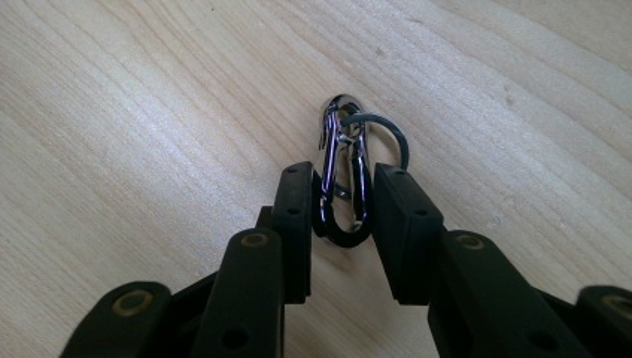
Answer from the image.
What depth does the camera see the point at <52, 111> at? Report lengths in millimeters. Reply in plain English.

The point at <52, 111> is at a depth of 115 mm.

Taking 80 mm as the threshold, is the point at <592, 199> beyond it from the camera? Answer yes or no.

Yes

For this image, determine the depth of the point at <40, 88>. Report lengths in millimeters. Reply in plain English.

Looking through the camera, the point at <40, 88> is about 115 mm away.

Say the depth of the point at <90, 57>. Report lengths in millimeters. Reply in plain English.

In camera coordinates, the point at <90, 57> has a depth of 113 mm.

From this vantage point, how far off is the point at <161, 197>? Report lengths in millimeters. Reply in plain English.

Relative to the camera, the point at <161, 197> sits at a depth of 116 mm.

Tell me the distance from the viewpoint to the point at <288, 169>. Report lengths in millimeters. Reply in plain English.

Along the camera's viewing axis, the point at <288, 169> is 100 mm out.

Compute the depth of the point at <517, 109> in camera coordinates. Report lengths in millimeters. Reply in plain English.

The camera is separated from the point at <517, 109> by 110 mm.

